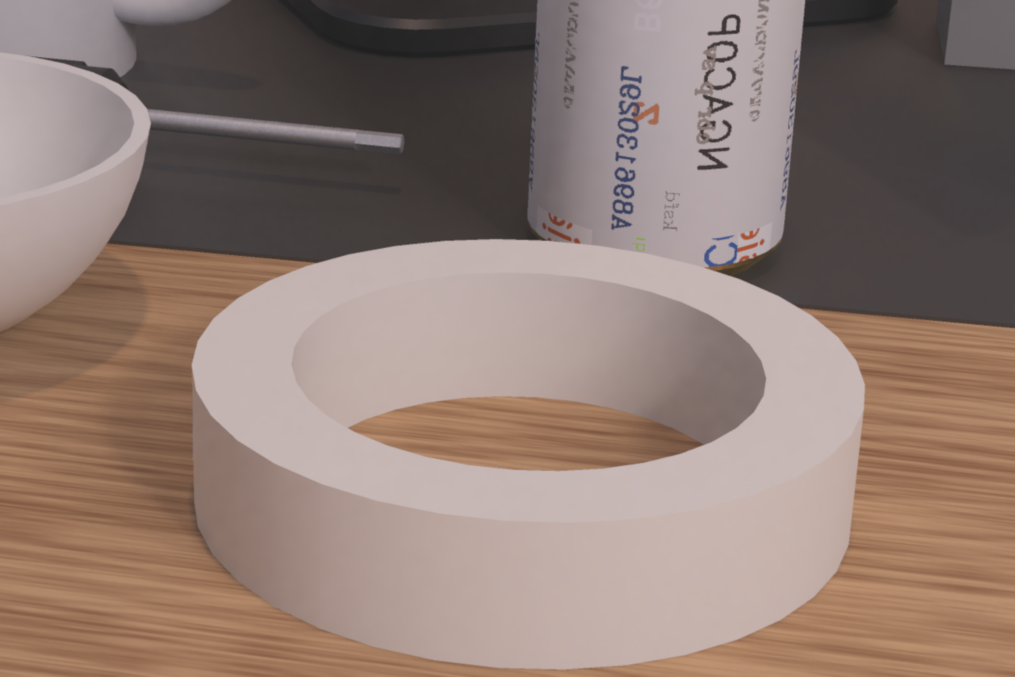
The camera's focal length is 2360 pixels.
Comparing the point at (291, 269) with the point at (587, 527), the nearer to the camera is the point at (587, 527).
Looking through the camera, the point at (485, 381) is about 42.2 cm away.
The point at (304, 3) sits 62.6 cm from the camera.
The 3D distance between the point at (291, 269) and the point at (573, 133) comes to 6.3 cm.
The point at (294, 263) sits 47.7 cm from the camera.
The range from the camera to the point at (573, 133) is 46.3 cm.
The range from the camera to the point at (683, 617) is 34.2 cm.
